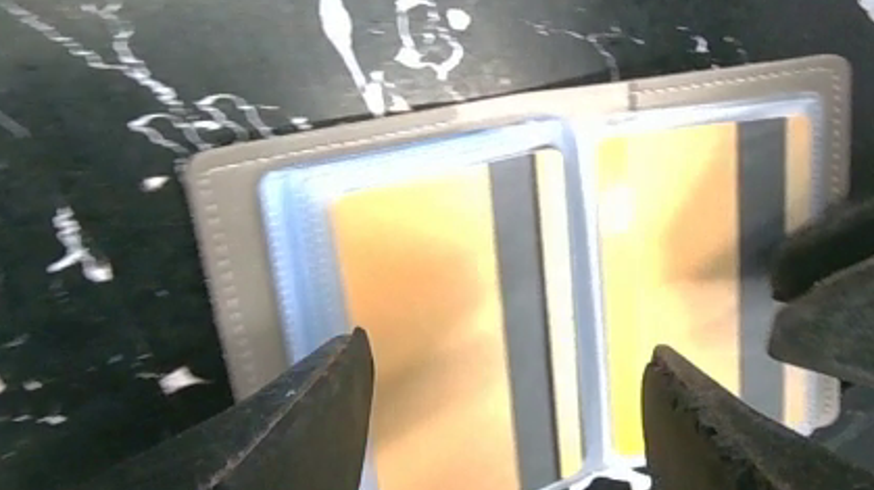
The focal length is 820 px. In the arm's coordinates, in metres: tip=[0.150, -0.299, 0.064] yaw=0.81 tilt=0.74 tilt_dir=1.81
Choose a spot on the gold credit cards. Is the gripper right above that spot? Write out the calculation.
Gold credit cards: at (416, 320)
Going straight down, the gripper lands at: (427, 302)
Gap right in the image ≈ -0.003 m
Gap up in the image ≈ -0.004 m
Image right, in the arm's axes = (cos(yaw), sin(yaw)) = (cos(0.81), sin(0.81)) = (0.689, 0.724)
Image up, in the arm's axes = (-sin(yaw), cos(yaw)) = (-0.724, 0.689)
Move = gap right × image right + gap up × image up = -0.003 × (0.689, 0.724) + (-0.004) × (-0.724, 0.689) = (0.001, -0.005) m
New position = tip + move = (0.150, -0.299) + (0.001, -0.005) = (0.151, -0.304) m
Distance to move = √(0.001² + (-0.005)²) = 0.005 m
Lined up (within 0.02 m)? 0.005 < 0.02, so yes
